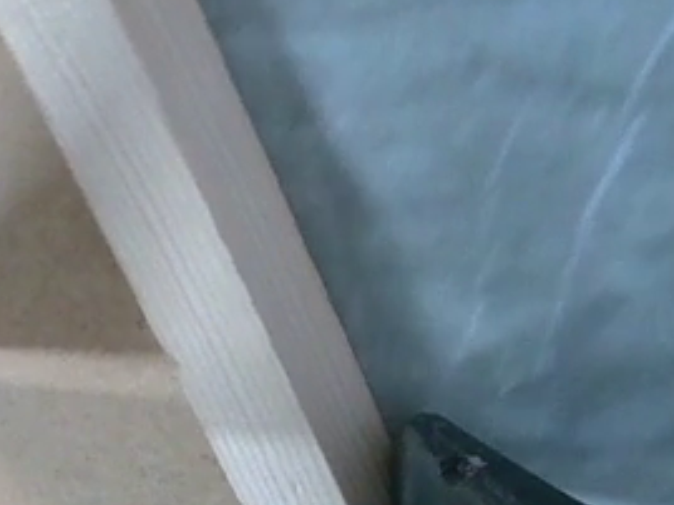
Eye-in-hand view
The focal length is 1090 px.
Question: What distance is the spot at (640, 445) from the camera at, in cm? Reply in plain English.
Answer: The spot at (640, 445) has a depth from the camera of 14.8 cm.

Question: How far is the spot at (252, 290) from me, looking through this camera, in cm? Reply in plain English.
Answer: The spot at (252, 290) appears at a camera distance of 13.2 cm.

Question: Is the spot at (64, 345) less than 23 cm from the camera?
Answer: Yes

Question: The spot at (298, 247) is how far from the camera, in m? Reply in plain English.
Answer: The spot at (298, 247) appears at a camera distance of 0.141 m.

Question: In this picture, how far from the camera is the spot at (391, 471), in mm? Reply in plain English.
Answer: Along the camera's viewing axis, the spot at (391, 471) is 150 mm out.

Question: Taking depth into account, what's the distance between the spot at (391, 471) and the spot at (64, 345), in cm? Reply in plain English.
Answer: The spot at (391, 471) and the spot at (64, 345) sit about 4.9 cm from each other.

